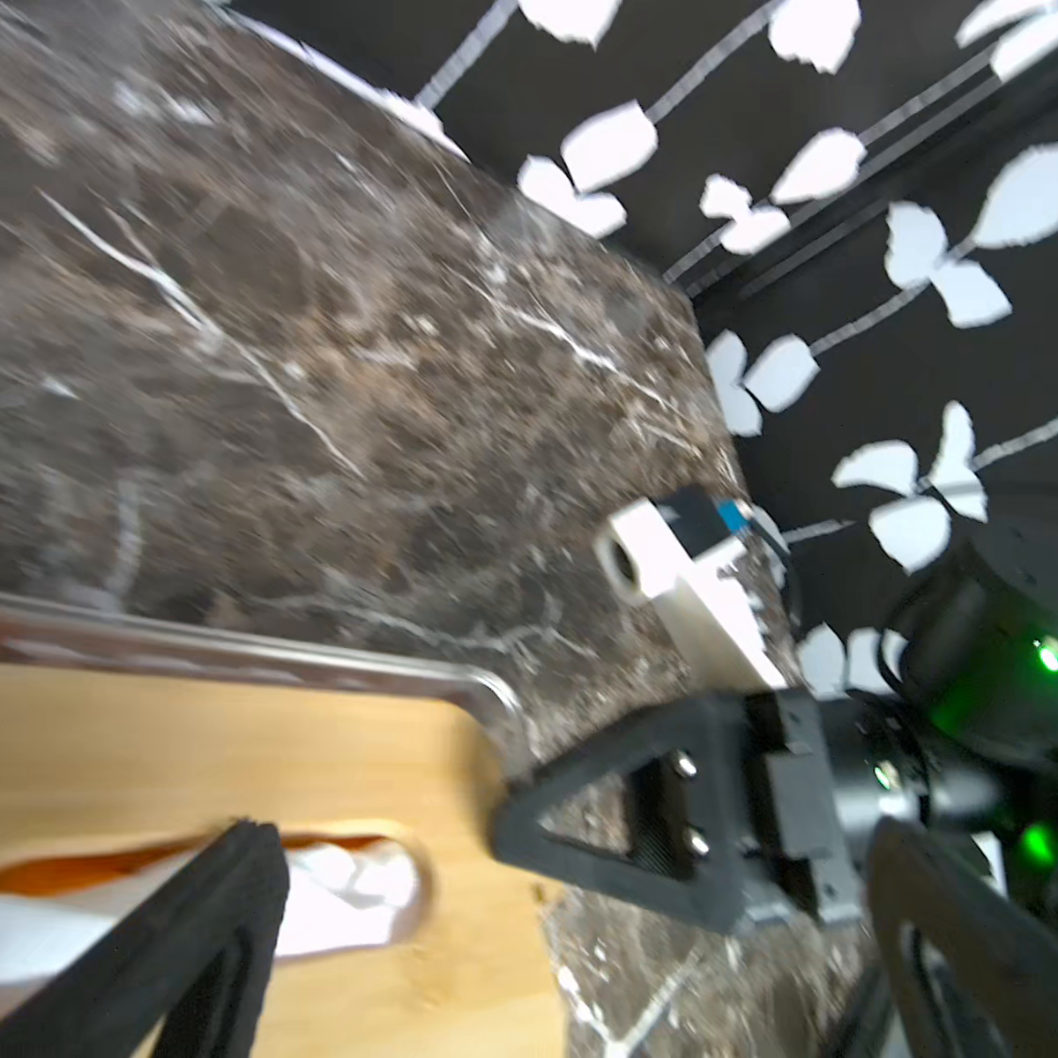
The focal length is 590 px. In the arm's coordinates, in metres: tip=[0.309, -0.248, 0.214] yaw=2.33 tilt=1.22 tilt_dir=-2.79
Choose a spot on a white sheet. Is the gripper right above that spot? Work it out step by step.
White sheet: at (342, 887)
Going straight down, the gripper lands at: (165, 887)
Gap right in the image ≈ 0.012 m
Gap up in the image ≈ -0.002 m
Image right, in the arm's axes = (cos(yaw), sin(yaw)) = (cos(2.33), sin(2.33)) = (-0.688, 0.725)
Image up, in the arm's axes = (-sin(yaw), cos(yaw)) = (-0.725, -0.688)
Move = gap right × image right + gap up × image up = 0.012 × (-0.688, 0.725) + (-0.002) × (-0.725, -0.688) = (-0.007, 0.010) m
Target = tip + move = (0.309, -0.248) + (-0.007, 0.010) = (0.302, -0.238) m
Distance to move = √((-0.007)² + 0.010²) = 0.012 m
Lined up (within 0.02 m)? 0.012 < 0.02, so yes
